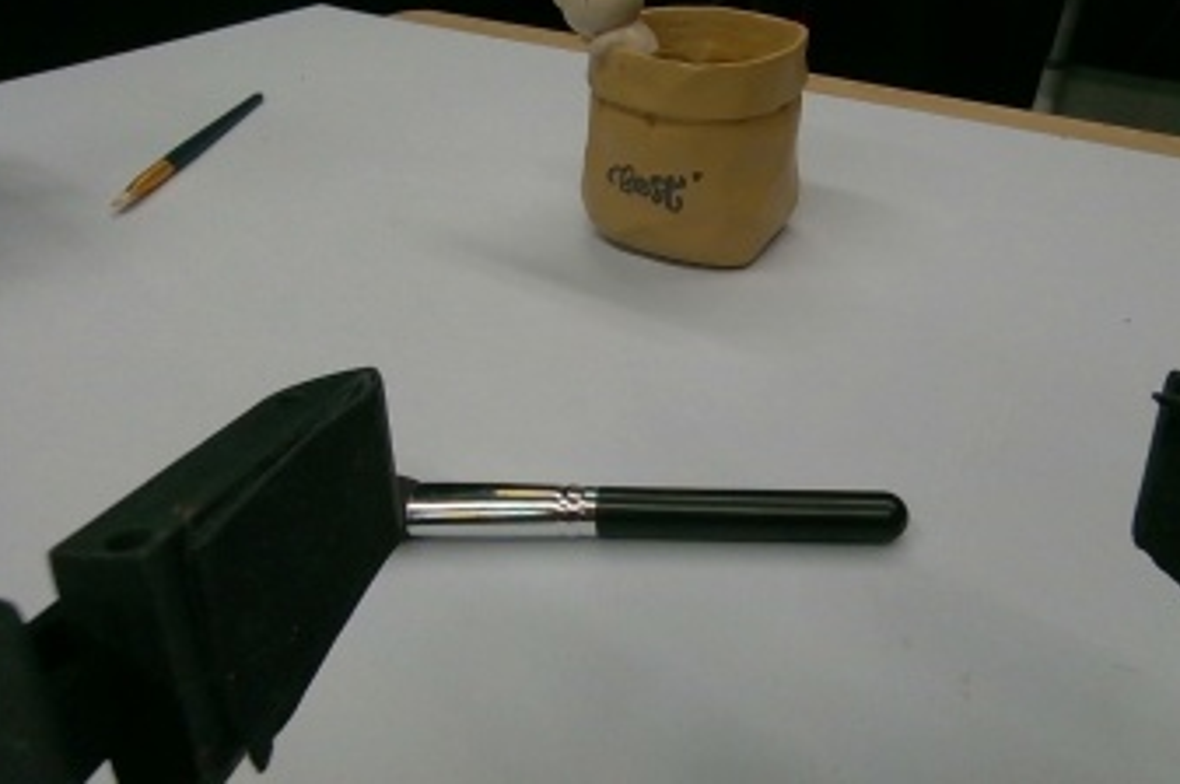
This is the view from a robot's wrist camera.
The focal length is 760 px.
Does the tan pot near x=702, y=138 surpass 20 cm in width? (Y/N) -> N.
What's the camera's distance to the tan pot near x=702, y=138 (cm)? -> 25.4 cm.
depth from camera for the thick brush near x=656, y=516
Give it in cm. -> 17.9 cm.
